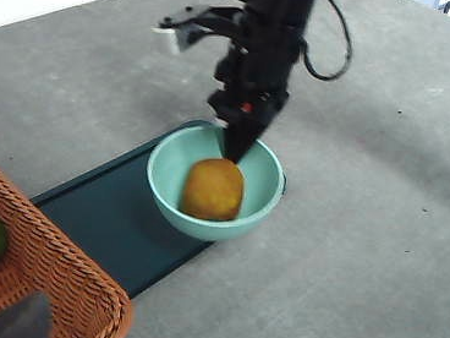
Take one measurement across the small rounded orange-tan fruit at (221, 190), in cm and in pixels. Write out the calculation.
Physical span: about 5.7 cm
Opposite edges: (186, 183), (242, 195)
Span in pixels = sqrt((242 - 186)^2 + (195 - 183)^2) = 57 px
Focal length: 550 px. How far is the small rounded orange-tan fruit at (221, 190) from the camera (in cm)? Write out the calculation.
Depth = focal length * physical span / span in pixels = 550 * 5.7 / 57 = 55.0 cm
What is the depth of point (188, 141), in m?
0.57
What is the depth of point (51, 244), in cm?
46.9
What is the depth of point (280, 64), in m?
0.49
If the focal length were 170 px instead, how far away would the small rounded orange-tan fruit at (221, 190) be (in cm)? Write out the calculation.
Depth = focal length * physical span / span in pixels = 170 * 5.7 / 57 = 17.0 cm
